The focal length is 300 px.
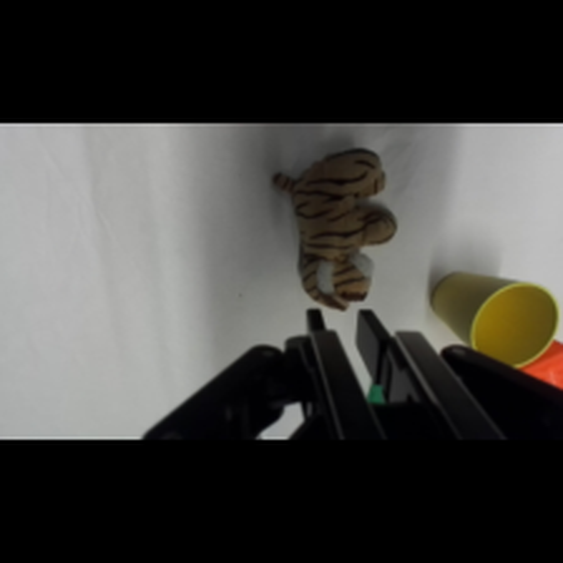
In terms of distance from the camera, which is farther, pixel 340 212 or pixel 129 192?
pixel 129 192

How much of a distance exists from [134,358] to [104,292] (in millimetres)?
76

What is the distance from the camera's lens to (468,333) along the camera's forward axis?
266 mm

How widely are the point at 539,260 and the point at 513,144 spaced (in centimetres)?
12.8

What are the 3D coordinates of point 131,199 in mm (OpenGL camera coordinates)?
(-143, 81, -288)

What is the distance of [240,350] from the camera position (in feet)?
1.09

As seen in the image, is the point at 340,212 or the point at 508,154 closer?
the point at 340,212

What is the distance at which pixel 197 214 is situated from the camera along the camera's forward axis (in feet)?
0.97

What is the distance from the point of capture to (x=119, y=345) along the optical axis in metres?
0.32

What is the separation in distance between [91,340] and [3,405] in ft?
0.41

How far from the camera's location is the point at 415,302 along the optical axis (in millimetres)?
335

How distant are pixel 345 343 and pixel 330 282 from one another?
0.328 ft

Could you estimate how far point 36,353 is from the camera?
1.033ft

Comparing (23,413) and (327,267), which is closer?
(327,267)

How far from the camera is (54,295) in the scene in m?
0.30

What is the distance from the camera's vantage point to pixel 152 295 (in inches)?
12.24

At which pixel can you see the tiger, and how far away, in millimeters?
(343, 240), 263 millimeters

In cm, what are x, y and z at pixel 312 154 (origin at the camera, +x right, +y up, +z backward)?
(2.9, 12.6, -29.2)
